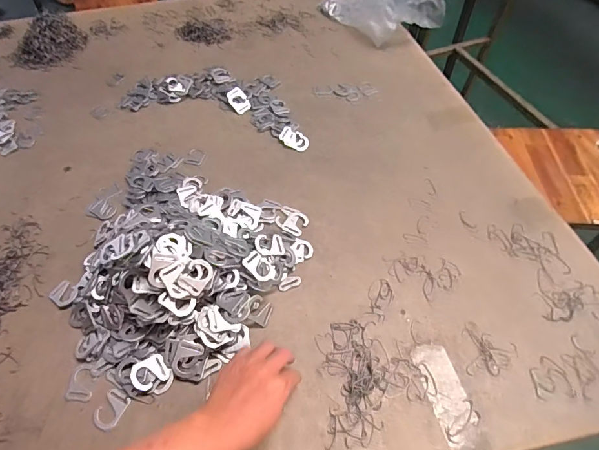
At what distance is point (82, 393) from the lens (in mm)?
462

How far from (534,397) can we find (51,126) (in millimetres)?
937

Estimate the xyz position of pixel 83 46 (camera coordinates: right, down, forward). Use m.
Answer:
(-0.548, -0.453, 0.917)

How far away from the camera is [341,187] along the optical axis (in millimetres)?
679

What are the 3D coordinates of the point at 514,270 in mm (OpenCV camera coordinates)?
(314, 67, 602)

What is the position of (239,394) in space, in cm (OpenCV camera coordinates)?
(-6.1, 16.9, 37.8)

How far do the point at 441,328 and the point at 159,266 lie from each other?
0.385 meters

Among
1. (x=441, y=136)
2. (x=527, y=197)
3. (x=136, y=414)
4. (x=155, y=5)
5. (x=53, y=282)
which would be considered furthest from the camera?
(x=155, y=5)

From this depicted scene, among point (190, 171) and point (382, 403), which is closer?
point (382, 403)

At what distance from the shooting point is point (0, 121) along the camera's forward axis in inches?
29.22

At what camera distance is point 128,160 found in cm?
69.5

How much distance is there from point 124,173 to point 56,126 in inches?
9.06

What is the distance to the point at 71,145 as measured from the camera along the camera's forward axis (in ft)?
2.375

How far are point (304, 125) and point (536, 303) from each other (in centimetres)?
48.7

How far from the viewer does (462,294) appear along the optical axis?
57.3cm

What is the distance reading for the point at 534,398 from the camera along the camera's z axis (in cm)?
49.7

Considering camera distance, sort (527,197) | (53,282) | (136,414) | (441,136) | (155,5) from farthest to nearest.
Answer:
1. (155,5)
2. (441,136)
3. (527,197)
4. (53,282)
5. (136,414)

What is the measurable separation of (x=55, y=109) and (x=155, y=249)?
1.755ft

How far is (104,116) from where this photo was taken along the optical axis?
774 mm

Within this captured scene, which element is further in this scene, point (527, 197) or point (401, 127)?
point (401, 127)

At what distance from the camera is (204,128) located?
0.759 m

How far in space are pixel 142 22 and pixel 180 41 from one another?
0.517 feet

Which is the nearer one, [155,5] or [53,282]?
[53,282]
